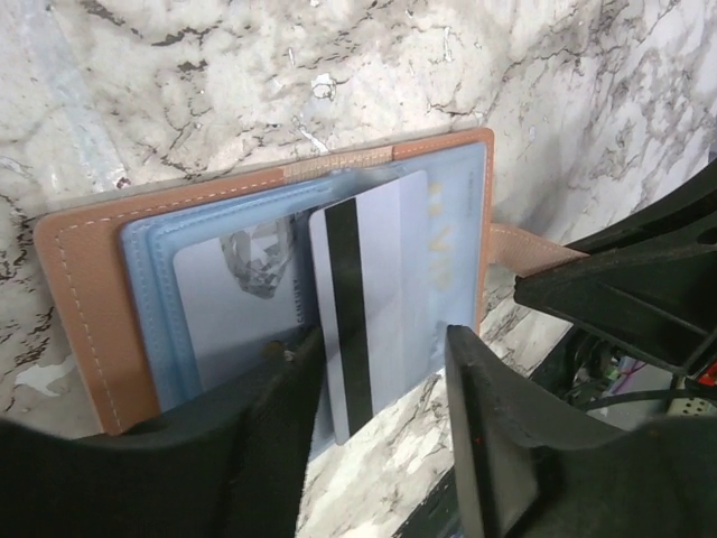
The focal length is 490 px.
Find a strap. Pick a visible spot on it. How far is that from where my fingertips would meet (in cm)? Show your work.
Where the fingertips would meet: at (384, 336), depth ≈ 14.9 cm
Strap: at (523, 252), depth ≈ 22.0 cm
Ahead = object depth - fingertip depth = 22.0 - 14.9 = 7.1 cm
Right of the fingertips ≈ 6.0 cm
Down from the fingertips ≈ -2.9 cm
Straight-line distance = sqrt(ahead^2 + right^2 + down^2) = sqrt(7.1^2 + 6.0^2 + (-2.9)^2) = 9.7 cm
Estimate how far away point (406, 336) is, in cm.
19.0
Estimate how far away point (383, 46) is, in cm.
15.2
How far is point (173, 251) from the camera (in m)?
0.115
